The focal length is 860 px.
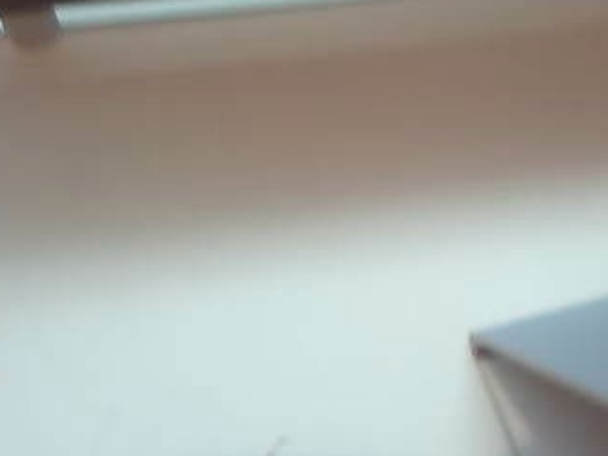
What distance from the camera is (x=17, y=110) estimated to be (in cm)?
39.9

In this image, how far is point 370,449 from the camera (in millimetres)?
305

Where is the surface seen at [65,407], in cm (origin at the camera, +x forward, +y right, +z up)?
(32.0, -8.4, -6.3)

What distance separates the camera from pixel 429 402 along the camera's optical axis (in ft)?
1.025

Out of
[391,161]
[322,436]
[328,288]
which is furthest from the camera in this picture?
[391,161]

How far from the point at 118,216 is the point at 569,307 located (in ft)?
0.610

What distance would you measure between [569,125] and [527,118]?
0.019m

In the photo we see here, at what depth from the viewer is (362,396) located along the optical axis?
0.316 m

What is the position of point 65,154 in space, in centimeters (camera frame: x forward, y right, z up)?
(38.4, -10.3, 3.2)

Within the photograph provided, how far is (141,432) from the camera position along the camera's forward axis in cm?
31.4

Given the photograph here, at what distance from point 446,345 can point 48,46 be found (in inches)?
9.42

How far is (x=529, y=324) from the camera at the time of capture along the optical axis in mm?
315

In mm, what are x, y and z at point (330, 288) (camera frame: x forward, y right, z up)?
(340, 11, -24)

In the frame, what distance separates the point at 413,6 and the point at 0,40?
0.658 feet

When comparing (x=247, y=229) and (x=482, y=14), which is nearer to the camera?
(x=247, y=229)

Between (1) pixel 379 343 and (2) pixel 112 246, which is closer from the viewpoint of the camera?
(1) pixel 379 343

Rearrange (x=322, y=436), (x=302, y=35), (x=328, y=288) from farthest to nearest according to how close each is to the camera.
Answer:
(x=302, y=35), (x=328, y=288), (x=322, y=436)

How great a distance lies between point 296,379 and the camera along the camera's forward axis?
32.0 centimetres

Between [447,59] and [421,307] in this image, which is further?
[447,59]

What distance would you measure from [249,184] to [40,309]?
9.5 cm

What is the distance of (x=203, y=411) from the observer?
31.6 centimetres

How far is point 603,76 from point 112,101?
22.9cm

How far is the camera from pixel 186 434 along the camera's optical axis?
0.312 metres
